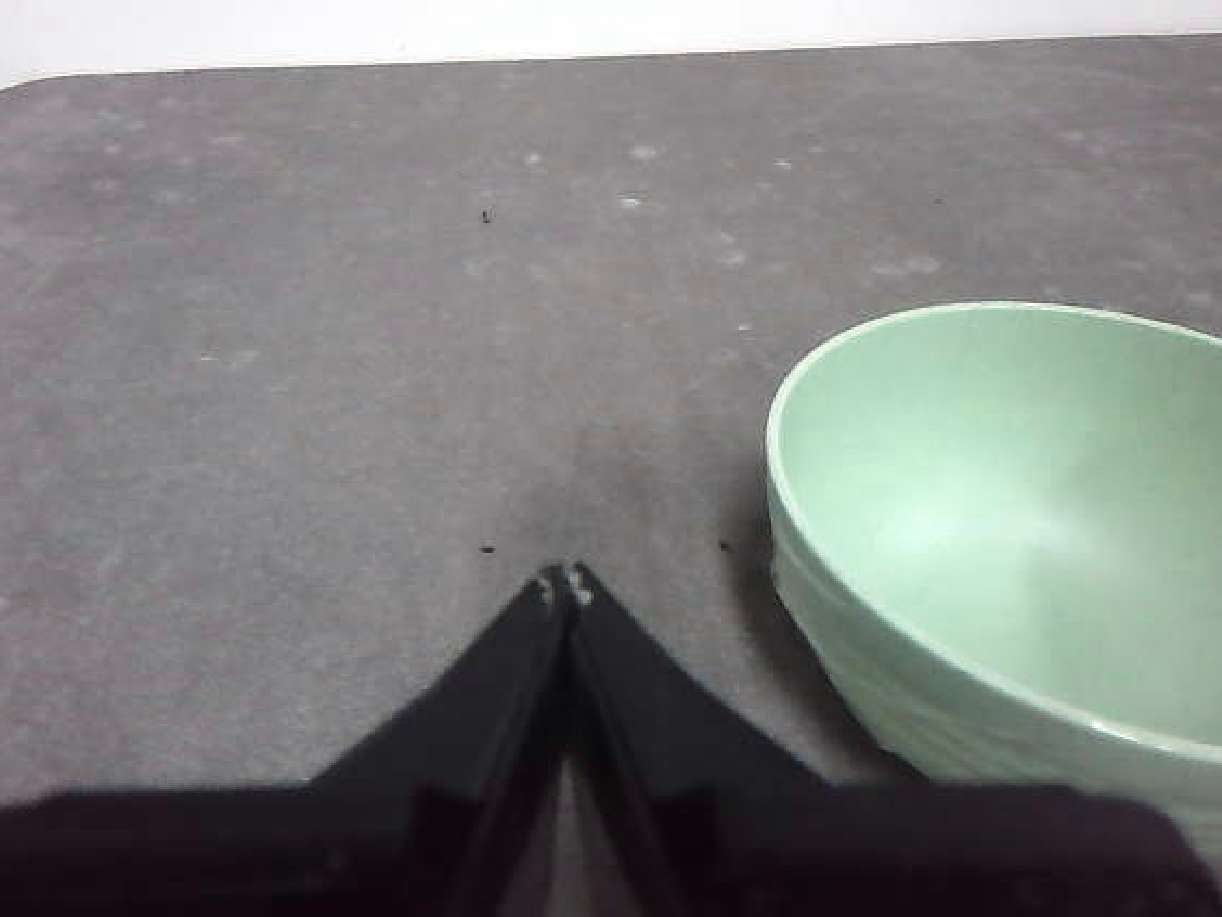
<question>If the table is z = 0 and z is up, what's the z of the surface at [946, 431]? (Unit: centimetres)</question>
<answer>4.1 cm</answer>
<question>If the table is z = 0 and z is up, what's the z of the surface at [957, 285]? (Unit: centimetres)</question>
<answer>0.0 cm</answer>
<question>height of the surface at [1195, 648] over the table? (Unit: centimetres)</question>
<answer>1.5 cm</answer>
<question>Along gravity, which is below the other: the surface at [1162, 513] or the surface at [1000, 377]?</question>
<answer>the surface at [1162, 513]</answer>
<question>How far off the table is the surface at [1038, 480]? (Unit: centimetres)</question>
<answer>2.8 cm</answer>
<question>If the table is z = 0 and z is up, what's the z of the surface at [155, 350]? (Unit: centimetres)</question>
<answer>0.0 cm</answer>
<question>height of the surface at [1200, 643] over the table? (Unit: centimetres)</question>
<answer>1.6 cm</answer>
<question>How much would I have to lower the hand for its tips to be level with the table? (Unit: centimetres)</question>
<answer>11.7 cm</answer>
